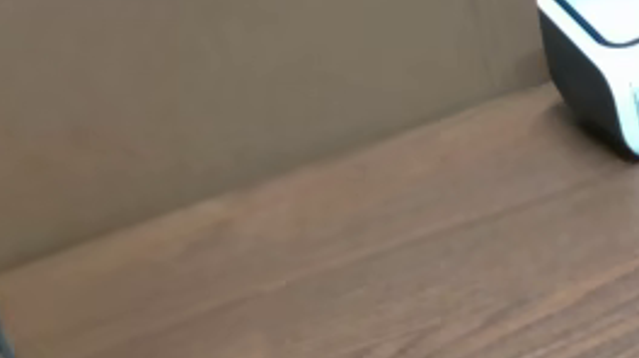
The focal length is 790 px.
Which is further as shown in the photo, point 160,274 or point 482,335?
point 160,274

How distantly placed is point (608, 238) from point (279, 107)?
0.951 feet

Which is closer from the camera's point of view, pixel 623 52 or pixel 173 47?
pixel 623 52

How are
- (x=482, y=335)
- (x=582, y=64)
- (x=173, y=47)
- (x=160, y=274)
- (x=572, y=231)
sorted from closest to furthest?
1. (x=482, y=335)
2. (x=572, y=231)
3. (x=582, y=64)
4. (x=160, y=274)
5. (x=173, y=47)

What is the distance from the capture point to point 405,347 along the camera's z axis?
38.9 cm

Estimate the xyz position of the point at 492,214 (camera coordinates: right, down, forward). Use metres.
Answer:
(0.103, 0.022, 0.476)

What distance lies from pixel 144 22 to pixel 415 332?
0.327 metres

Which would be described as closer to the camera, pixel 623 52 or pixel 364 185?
pixel 623 52

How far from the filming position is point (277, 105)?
2.044 ft

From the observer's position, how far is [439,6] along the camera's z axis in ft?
1.985

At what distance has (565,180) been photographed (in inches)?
19.08

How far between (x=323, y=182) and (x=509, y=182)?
146 millimetres

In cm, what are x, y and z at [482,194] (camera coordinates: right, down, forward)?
(10.2, 1.1, 50.0)

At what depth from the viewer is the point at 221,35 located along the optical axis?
59.9 cm

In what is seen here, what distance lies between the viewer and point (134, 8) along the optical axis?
587 millimetres

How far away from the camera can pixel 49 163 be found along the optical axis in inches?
24.64

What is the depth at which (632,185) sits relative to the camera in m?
0.455

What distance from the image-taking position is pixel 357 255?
48.1cm

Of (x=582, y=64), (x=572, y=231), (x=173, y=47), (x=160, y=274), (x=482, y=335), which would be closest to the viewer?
(x=482, y=335)

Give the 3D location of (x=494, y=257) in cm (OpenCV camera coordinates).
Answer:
(9.6, 4.4, 43.3)

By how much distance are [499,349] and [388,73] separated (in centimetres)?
30.3

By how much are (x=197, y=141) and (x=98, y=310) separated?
16.8cm

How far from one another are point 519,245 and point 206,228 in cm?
24.3
